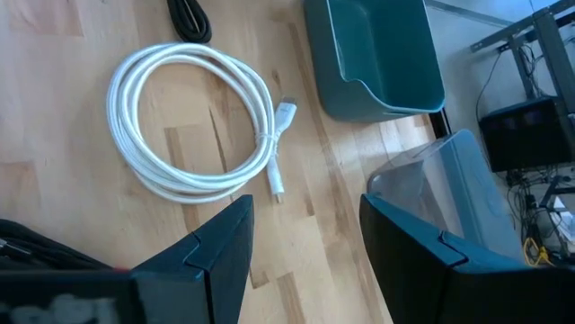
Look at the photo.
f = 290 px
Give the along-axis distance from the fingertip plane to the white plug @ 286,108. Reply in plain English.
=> The axial distance from the jaws to the white plug @ 286,108 is 20.2 cm.
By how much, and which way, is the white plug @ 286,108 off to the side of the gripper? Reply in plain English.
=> With respect to the gripper tips, the lateral displacement of the white plug @ 286,108 is 1.1 cm to the left.
